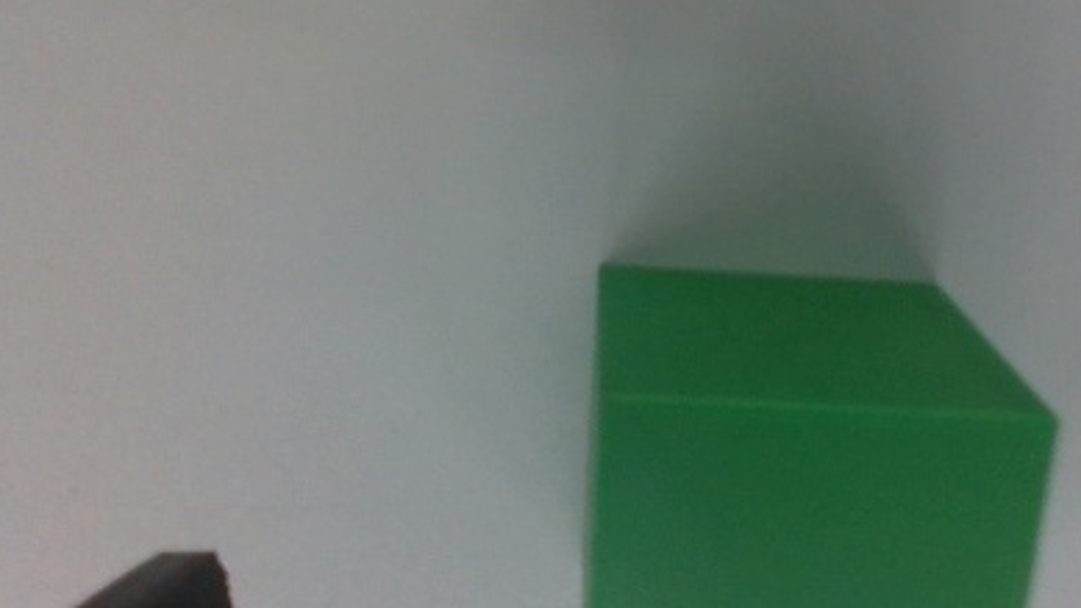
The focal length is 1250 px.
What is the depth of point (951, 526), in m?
0.143
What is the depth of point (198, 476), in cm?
18.1
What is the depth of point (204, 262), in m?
0.172
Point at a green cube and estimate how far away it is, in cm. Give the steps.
Position in the image: (804, 534)
Endpoints: (589, 527), (1036, 548)
Size in pixels = √((1036 − 589)² + (548 − 527)²) = 447 px
Real size ≈ 5.3 cm
Distance = focal length × real size ÷ size in pixels = 1250 × 5.3 ÷ 447 = 14.8 cm
